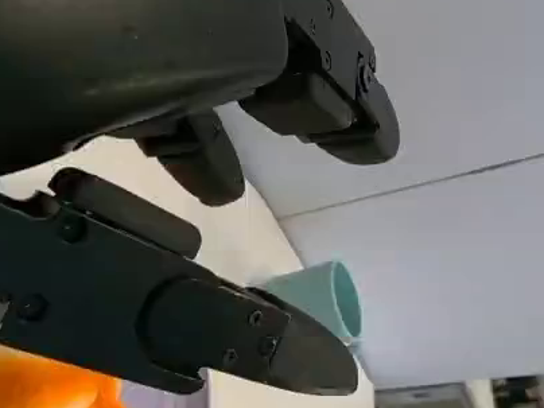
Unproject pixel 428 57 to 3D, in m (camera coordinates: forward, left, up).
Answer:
(0.470, -0.140, 0.132)

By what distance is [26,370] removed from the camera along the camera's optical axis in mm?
239

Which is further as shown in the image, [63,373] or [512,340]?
[512,340]

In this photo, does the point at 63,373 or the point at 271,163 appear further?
the point at 271,163

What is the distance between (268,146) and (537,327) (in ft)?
1.40

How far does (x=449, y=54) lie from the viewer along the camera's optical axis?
46.4 cm

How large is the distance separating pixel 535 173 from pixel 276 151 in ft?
0.88

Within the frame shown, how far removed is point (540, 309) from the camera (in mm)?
650

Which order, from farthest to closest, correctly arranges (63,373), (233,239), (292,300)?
(233,239), (292,300), (63,373)

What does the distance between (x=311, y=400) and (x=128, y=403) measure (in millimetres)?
317

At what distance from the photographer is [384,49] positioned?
476 millimetres

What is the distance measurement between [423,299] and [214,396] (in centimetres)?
35.4

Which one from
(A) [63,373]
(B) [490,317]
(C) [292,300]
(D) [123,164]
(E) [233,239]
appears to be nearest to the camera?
(A) [63,373]

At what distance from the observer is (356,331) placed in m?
0.51

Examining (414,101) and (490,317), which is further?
(490,317)

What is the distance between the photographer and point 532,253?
0.59m

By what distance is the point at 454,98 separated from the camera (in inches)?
19.31

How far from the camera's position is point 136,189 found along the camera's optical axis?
41.9 centimetres

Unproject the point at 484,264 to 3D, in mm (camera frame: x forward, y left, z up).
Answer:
(622, -253, -73)

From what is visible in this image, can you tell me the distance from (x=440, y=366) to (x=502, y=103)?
45.3 cm

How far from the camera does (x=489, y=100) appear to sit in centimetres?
48.3

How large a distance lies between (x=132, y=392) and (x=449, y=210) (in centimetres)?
38.6

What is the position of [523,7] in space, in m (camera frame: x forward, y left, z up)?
(0.421, -0.204, 0.161)
